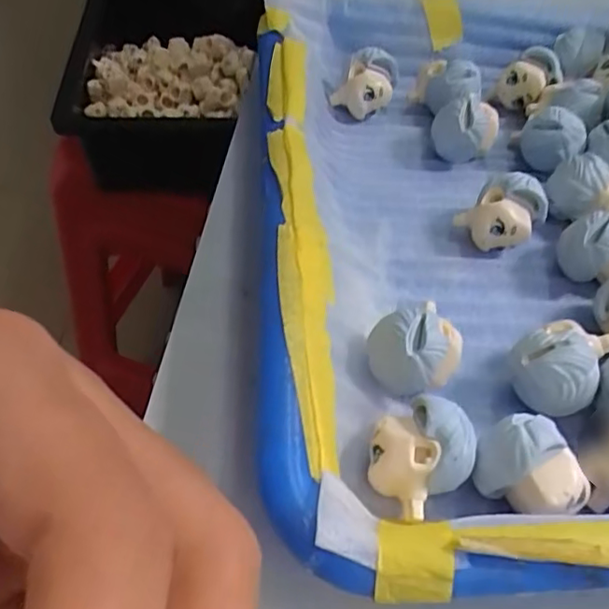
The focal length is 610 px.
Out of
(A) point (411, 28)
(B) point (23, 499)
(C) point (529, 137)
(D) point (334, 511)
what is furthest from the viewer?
(A) point (411, 28)

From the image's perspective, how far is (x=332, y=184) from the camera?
22.1cm

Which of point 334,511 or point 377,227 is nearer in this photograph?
point 334,511

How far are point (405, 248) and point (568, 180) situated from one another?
0.205 ft

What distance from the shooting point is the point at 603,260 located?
0.194 metres

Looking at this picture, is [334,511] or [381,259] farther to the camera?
[381,259]

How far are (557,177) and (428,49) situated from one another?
0.095m

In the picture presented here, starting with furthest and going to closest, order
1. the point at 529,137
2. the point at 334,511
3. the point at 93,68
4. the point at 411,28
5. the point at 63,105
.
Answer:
the point at 93,68 → the point at 63,105 → the point at 411,28 → the point at 529,137 → the point at 334,511

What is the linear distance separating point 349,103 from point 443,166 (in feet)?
0.158

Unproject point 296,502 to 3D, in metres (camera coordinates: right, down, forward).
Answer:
(-0.002, 0.042, 0.129)

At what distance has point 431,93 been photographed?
25.6 cm

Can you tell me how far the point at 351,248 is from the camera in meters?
0.201

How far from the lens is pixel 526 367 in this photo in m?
0.166

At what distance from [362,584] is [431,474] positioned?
3.3cm

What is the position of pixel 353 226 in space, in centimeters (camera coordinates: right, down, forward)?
(1.7, -2.7, 21.0)

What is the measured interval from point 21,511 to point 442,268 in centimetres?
16.1

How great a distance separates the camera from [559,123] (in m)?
0.229

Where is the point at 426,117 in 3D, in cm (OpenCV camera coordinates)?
(5.3, -8.1, 26.3)

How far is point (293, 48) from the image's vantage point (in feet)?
0.825

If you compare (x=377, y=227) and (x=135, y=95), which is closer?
(x=377, y=227)

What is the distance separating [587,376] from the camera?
16.2 centimetres

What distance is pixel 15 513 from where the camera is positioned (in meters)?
0.074

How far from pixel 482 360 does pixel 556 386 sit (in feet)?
0.090
